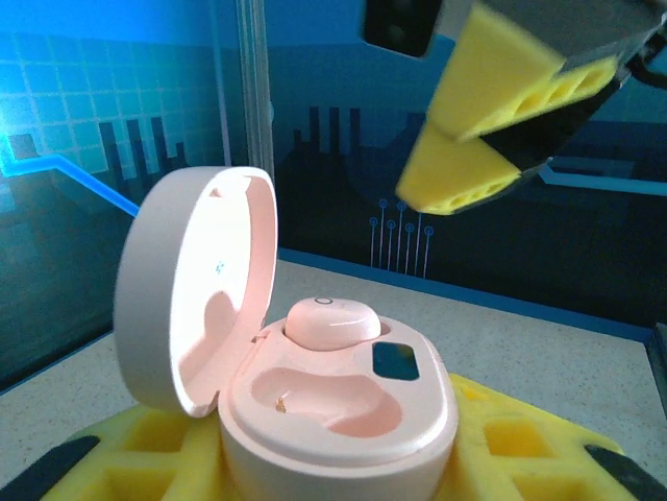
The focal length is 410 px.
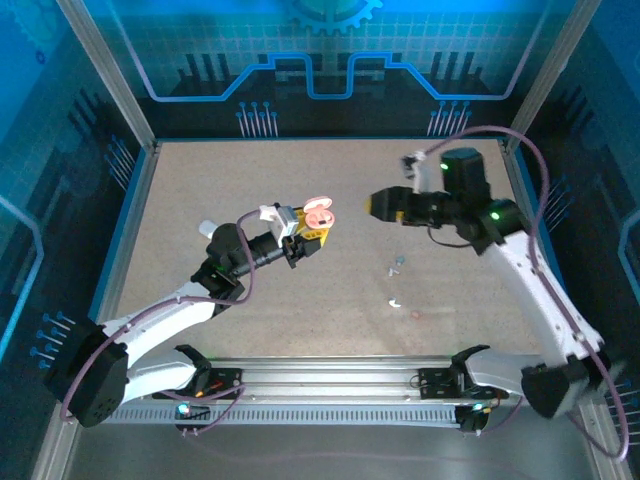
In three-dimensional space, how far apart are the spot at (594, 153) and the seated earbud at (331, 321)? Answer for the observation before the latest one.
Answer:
635 millimetres
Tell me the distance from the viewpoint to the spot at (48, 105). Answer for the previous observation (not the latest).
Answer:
503 millimetres
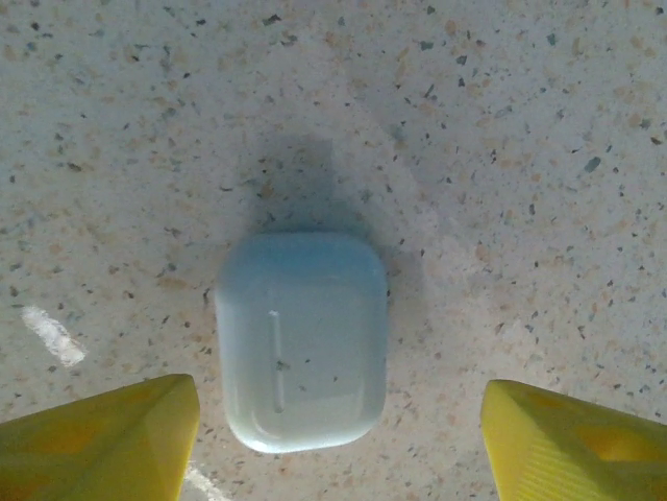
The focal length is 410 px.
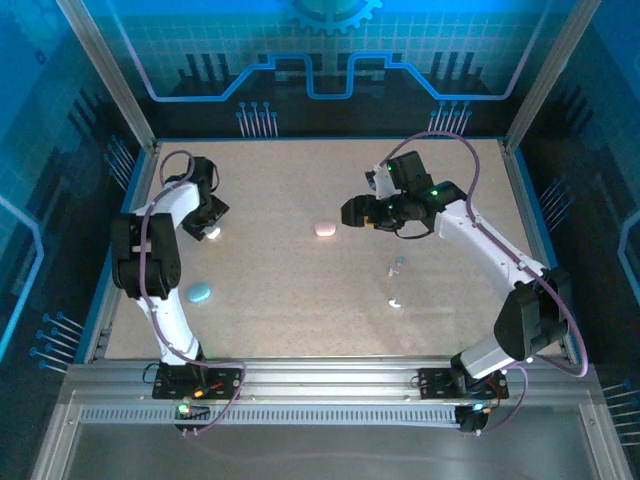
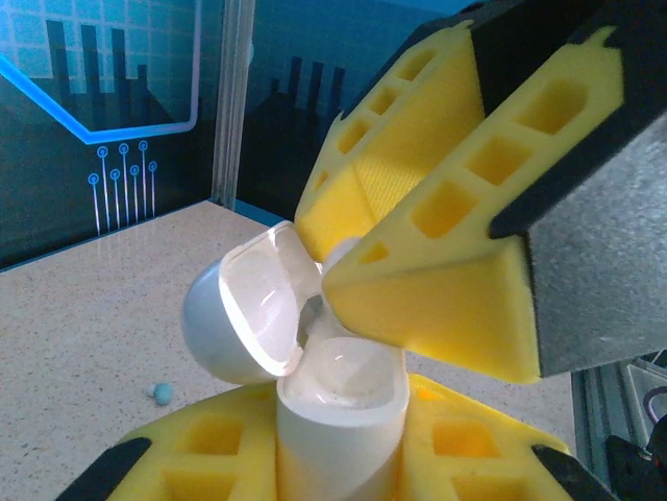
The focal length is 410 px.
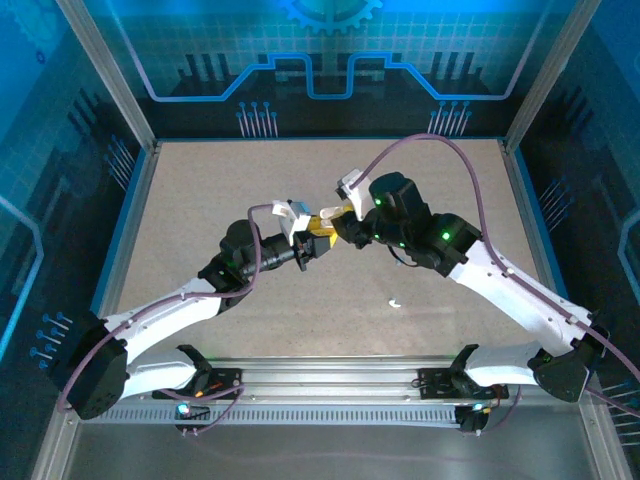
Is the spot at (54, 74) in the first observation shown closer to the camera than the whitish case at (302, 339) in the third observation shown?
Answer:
No
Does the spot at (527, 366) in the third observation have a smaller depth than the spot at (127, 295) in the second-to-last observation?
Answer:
Yes
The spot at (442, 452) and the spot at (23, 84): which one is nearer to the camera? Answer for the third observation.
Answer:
The spot at (23, 84)
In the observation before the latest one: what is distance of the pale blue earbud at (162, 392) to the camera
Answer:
392 millimetres
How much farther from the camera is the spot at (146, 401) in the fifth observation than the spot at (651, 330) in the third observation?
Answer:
259 millimetres
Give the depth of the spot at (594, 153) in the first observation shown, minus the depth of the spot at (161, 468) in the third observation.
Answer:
499 millimetres
